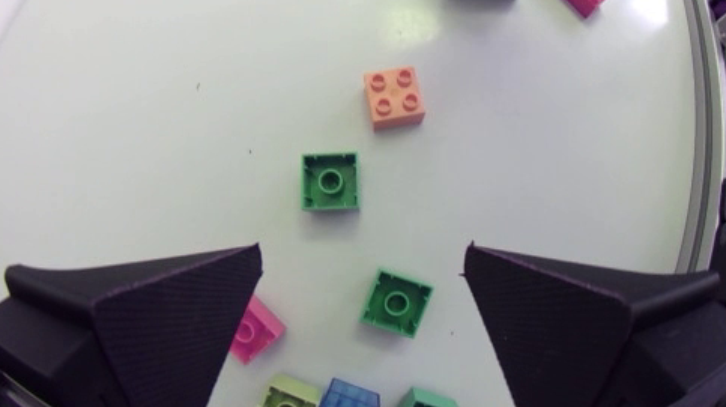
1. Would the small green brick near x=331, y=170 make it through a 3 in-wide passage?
yes
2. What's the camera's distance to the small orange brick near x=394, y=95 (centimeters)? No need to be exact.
approximately 20 cm
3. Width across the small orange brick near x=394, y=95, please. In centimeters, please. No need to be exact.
approximately 3 cm
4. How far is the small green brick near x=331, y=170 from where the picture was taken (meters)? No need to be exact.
approximately 0.18 m
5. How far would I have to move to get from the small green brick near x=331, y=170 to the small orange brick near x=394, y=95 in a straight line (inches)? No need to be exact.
approximately 2 in
